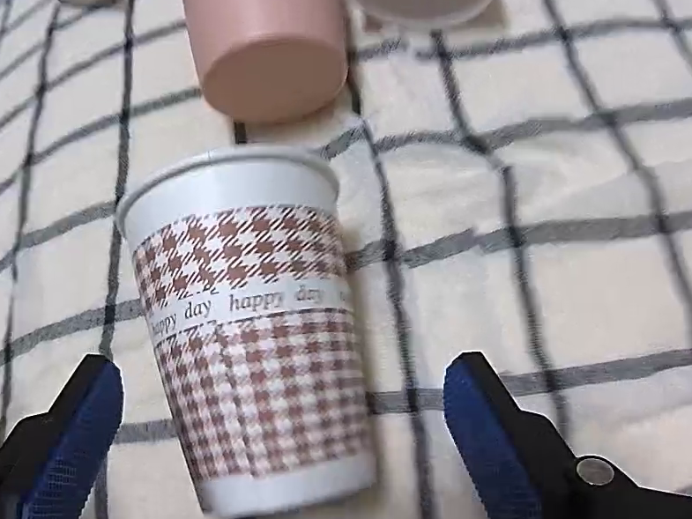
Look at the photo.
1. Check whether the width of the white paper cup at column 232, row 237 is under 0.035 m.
nope
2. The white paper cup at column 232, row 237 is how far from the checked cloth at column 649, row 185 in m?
0.154
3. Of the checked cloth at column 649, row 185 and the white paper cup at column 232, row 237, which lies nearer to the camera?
white paper cup
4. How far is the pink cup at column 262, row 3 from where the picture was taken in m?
0.188
